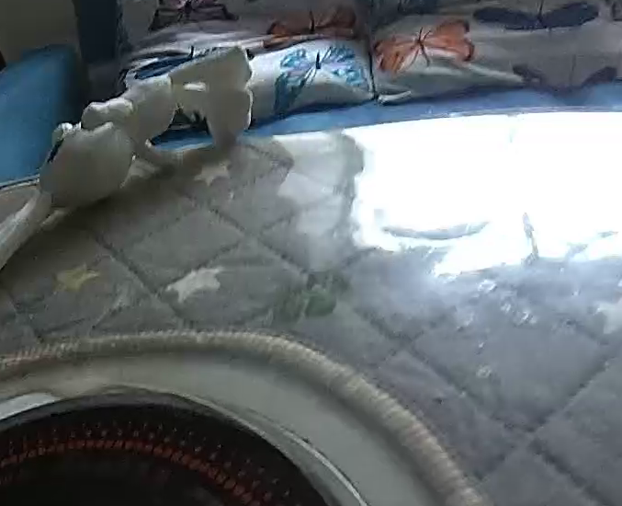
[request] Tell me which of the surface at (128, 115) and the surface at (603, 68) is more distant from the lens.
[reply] It's the surface at (603, 68).
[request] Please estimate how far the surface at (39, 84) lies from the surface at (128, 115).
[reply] It's about 1269 millimeters.
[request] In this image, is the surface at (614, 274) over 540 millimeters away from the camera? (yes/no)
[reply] No
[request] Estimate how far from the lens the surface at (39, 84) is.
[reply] About 1507 millimeters.
